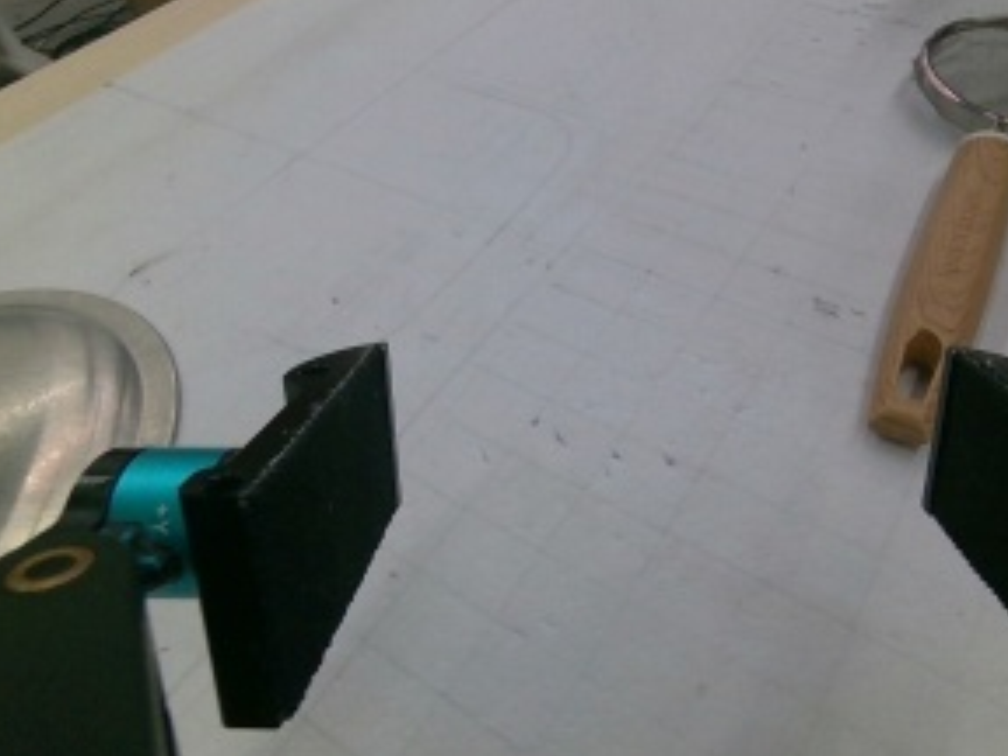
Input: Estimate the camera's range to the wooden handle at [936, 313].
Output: Around 21.0 cm
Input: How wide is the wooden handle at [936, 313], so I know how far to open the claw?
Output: Around 2.3 cm
